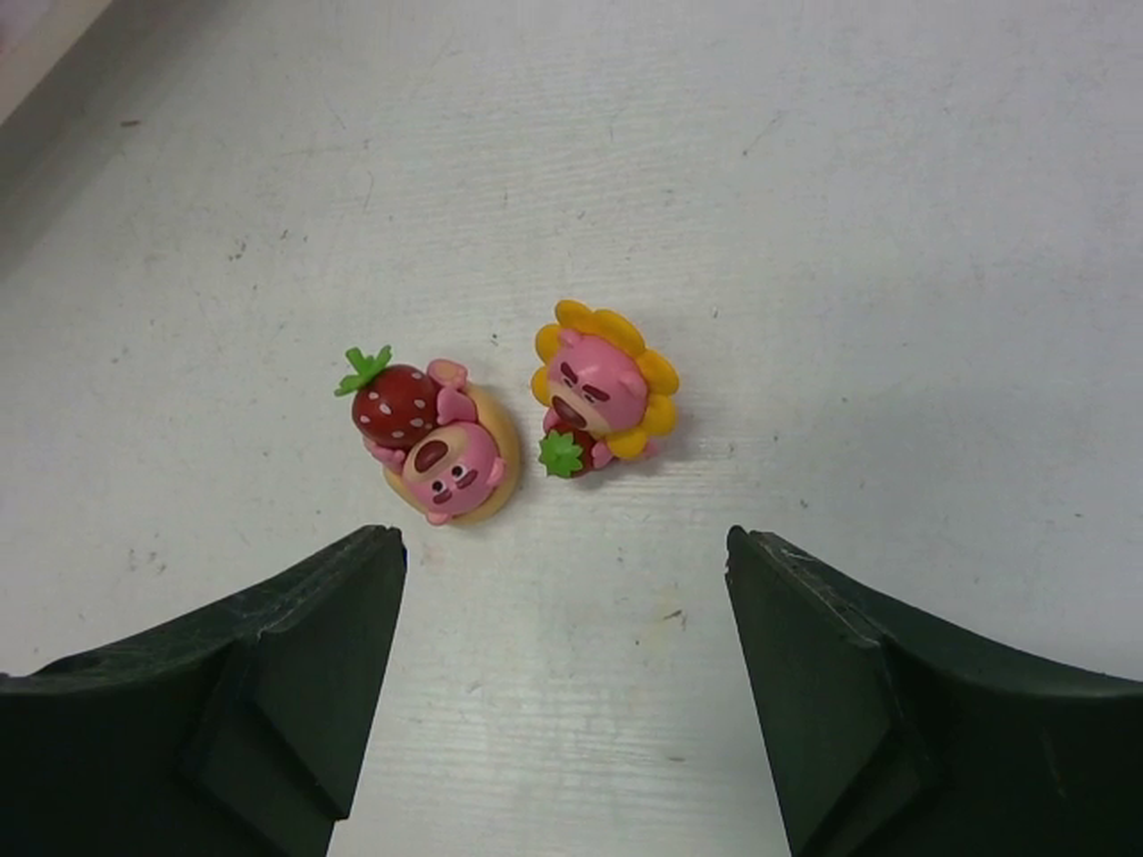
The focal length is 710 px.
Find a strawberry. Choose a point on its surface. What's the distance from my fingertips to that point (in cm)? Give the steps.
Where the fingertips would meet: at (554, 515), depth: about 14.9 cm
Strawberry: at (395, 397), depth: about 24.2 cm
Ahead = object depth - fingertip depth = 24.2 - 14.9 = 9.3 cm
Right of the fingertips: about -5.6 cm
Down from the fingertips: about -2.9 cm
Straight-line distance = sqrt(ahead^2 + right^2 + down^2) = sqrt(9.3^2 + (-5.6)^2 + (-2.9)^2) = 11.2 cm
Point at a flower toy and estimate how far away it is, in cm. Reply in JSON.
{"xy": [604, 388], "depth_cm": 22.3}
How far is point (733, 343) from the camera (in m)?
0.269
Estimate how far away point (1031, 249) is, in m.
0.248
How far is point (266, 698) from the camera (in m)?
0.085
